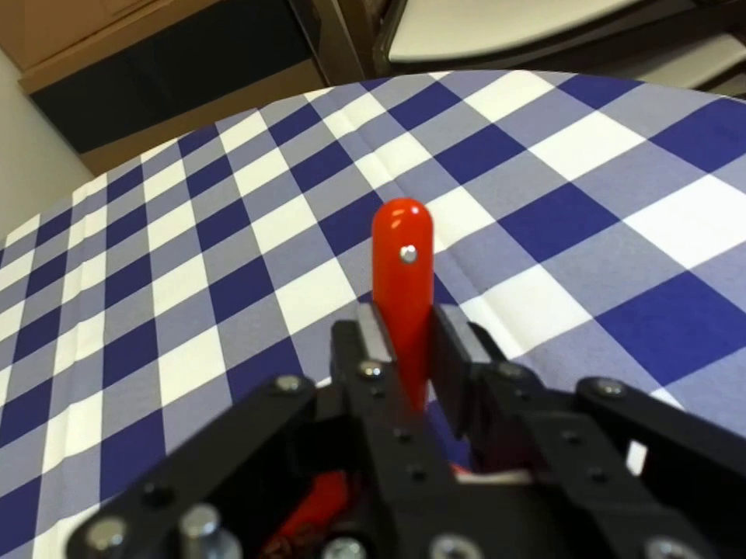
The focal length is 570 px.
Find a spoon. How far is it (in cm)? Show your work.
Location: (404, 264)
Edge pixels: (375, 304), (432, 304)
Span in the image = 432 - 375 = 57 px
True span ≈ 1.6 cm
Depth = focal length * true span / span in the image = 570 * 1.6 / 57 = 16.0 cm
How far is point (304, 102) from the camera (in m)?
0.51
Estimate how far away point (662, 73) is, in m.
0.76
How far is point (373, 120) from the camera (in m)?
0.44
